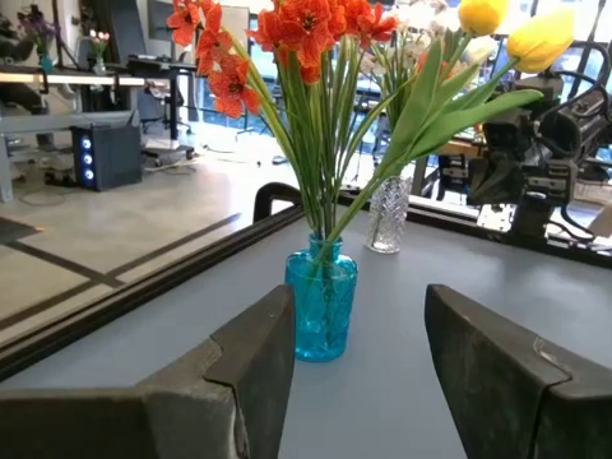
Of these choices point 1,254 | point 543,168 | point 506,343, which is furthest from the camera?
point 1,254

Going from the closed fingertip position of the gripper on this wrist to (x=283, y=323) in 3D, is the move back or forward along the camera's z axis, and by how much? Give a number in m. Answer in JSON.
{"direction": "back", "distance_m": 0.022}

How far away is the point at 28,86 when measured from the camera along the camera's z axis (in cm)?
311.0

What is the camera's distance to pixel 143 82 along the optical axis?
3629 millimetres

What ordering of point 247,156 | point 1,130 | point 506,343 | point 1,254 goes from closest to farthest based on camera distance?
point 506,343, point 1,254, point 1,130, point 247,156

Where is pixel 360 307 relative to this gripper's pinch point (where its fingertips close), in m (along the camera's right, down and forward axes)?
(0.046, 0.067, 0.347)

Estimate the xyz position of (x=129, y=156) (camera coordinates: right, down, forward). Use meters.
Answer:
(-1.463, -0.607, 3.484)

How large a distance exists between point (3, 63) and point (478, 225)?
3.57 meters

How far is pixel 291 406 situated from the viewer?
311mm

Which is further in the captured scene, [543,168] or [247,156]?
[247,156]

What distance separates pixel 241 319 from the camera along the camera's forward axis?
0.08m

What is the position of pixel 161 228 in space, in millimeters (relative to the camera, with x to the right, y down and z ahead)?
(-946, -3, 2746)

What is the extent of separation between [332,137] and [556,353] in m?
0.25

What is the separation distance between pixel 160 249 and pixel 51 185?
151.7 centimetres

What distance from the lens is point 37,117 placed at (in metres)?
3.00

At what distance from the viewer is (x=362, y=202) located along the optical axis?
32.4cm

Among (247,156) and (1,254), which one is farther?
(247,156)

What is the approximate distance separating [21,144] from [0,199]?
2.499 ft

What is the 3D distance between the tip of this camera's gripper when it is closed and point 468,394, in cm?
3.6

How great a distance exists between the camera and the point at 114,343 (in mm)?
362

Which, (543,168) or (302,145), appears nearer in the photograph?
(302,145)

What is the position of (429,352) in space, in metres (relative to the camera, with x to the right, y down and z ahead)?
(0.118, 0.117, 0.387)

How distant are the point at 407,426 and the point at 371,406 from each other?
3.1 centimetres

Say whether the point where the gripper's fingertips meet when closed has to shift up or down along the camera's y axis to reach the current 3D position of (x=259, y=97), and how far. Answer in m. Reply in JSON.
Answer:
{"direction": "up", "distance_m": 0.100}

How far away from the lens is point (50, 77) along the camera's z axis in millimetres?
2931

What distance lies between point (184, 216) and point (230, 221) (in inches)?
12.90

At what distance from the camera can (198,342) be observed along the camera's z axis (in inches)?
14.71
